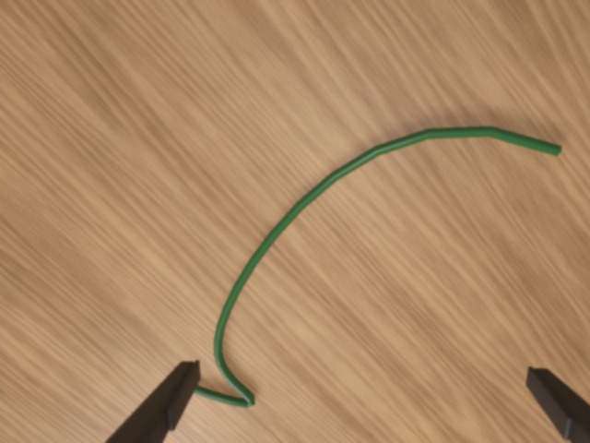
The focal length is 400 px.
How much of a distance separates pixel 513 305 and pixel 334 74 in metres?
0.141

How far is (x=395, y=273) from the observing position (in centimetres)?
19.4

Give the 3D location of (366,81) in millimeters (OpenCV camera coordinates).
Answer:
(30, -59, 168)

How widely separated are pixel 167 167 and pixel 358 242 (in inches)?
3.79

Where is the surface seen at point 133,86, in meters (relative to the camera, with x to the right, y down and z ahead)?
(-0.070, -0.059, 0.181)

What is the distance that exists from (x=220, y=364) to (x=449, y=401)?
12.7 centimetres

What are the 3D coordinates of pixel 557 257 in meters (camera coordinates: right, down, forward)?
(0.125, 0.017, 0.182)

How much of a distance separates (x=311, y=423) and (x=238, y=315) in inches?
3.12

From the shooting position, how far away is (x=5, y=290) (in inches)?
8.82

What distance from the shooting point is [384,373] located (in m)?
0.214

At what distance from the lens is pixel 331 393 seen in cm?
22.2

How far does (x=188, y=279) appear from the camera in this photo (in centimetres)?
20.9

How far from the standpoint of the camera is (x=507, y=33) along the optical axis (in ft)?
0.509

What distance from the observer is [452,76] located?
0.163 m

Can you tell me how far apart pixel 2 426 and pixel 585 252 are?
0.342m

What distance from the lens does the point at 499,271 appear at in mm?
187

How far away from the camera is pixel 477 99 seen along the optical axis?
164 millimetres

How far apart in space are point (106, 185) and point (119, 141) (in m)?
0.023
